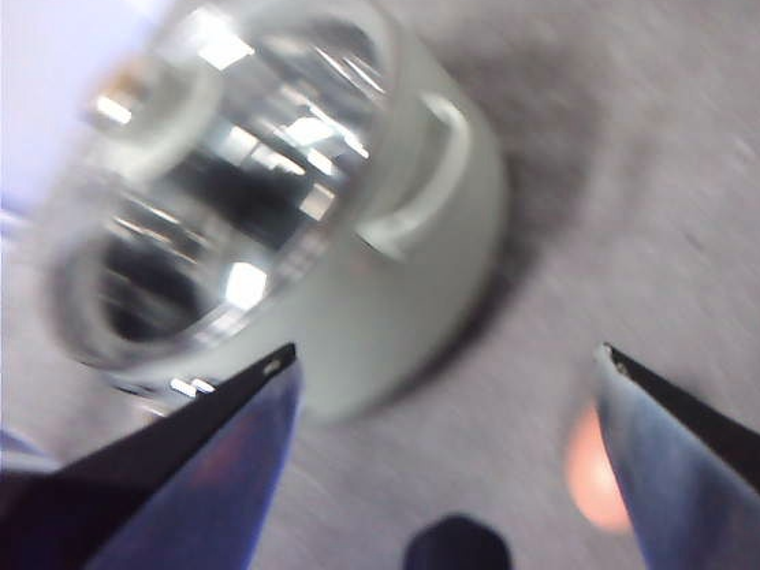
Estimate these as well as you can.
**Give me the side offset to the lid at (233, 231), measured from the fingertips. In cm, please. Roughly is fine. Say it as you would aloud.**
left fifteen centimetres

**Give the along-axis distance from the fingertip plane to the lid. In cm, please. Roughly is fine. Say it as you would aloud.**
twenty-nine centimetres

